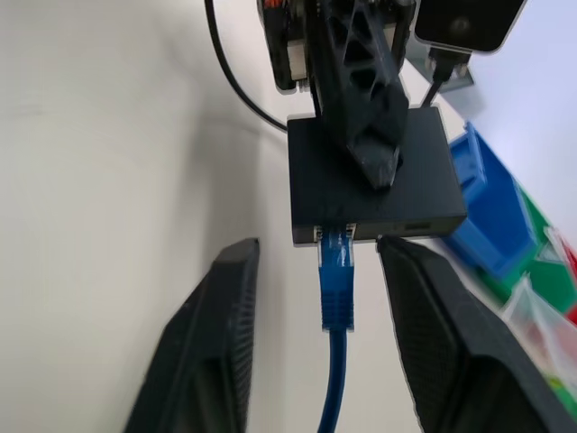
Query: From the camera's point of view, is point x=232, y=148 more than 60 centimeters away?
Result: nope
Query: Distance, point x=290, y=142 to the plug at x=337, y=256?
Result: about 4.2 centimeters
Query: If I'm looking through this camera, how far away is the plug at x=337, y=256?
Result: about 11.2 centimeters
Query: Given 20 centimeters, is point x=328, y=188 nearer the camera than that?
Result: yep
Query: Tell me the depth offset from point x=290, y=142 to point x=403, y=35.
Result: about 3.4 centimeters
Query: Need depth of point x=561, y=254 from the camera.
Result: about 51.1 centimeters
Query: depth from camera for point x=383, y=76
Result: about 11.5 centimeters
